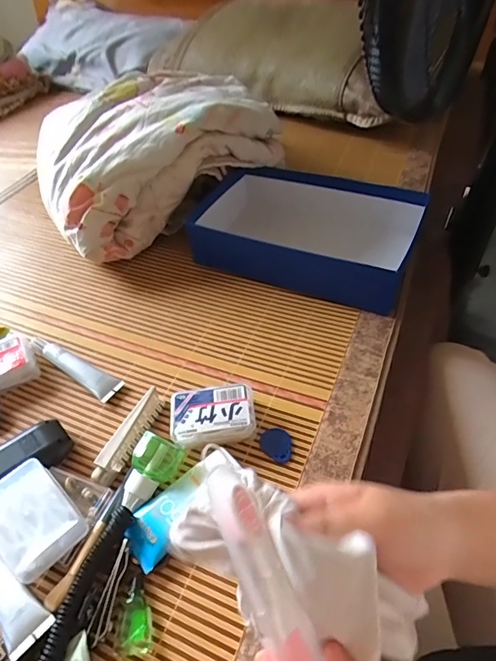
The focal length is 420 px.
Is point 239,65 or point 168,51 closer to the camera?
point 239,65

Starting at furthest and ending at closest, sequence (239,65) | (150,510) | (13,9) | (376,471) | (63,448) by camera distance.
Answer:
1. (13,9)
2. (239,65)
3. (376,471)
4. (63,448)
5. (150,510)

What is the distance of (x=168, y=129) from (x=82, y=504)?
17.57 inches

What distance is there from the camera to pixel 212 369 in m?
0.49

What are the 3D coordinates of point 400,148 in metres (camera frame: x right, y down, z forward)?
(0.272, -0.324, 0.748)

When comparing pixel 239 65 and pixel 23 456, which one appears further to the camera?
pixel 239 65

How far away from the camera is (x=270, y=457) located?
411 millimetres

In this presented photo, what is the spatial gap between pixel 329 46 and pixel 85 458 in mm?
724

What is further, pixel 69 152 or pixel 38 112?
pixel 38 112

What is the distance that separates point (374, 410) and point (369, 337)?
0.10m

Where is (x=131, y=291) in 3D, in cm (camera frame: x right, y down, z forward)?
(-16.6, -5.6, 60.2)

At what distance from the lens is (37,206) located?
72.3 cm

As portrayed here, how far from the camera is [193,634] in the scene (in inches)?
12.61

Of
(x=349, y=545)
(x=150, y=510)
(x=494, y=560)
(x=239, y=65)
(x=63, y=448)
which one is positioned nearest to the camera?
(x=349, y=545)

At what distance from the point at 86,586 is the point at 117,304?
35.2 centimetres

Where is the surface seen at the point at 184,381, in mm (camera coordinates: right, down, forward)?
(-73, 59, 484)

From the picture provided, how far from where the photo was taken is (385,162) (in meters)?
0.76

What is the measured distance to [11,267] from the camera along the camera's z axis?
632mm

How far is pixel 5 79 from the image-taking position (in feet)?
3.37

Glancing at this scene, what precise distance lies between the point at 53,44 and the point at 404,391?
1.23 metres

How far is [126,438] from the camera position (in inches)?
16.86

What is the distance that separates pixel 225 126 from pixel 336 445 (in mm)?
418

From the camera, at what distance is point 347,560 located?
20.4cm
